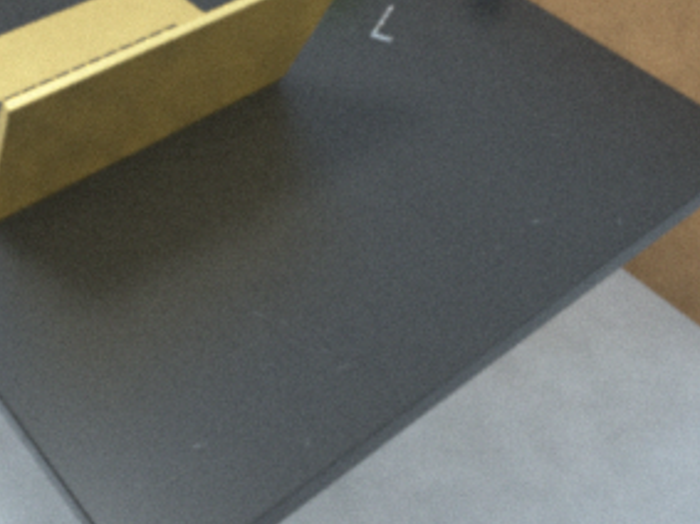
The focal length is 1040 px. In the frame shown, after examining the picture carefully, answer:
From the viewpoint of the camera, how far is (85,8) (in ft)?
3.633

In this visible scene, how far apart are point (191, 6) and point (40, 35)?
166mm

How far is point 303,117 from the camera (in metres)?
1.029

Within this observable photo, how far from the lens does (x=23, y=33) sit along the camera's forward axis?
3.510 feet

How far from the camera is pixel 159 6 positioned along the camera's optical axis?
1.120 m

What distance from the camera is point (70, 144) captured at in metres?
0.845

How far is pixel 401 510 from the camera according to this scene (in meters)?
1.465

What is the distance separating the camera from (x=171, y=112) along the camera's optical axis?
0.936 m

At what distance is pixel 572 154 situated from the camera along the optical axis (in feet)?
3.350

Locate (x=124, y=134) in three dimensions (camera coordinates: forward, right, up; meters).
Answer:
(0.908, -0.199, 0.113)

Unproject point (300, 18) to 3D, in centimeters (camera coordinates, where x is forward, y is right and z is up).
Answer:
(93.0, -4.5, 22.3)

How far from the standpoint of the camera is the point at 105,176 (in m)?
0.953

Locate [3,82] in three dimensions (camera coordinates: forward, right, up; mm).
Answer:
(1014, -344, 178)
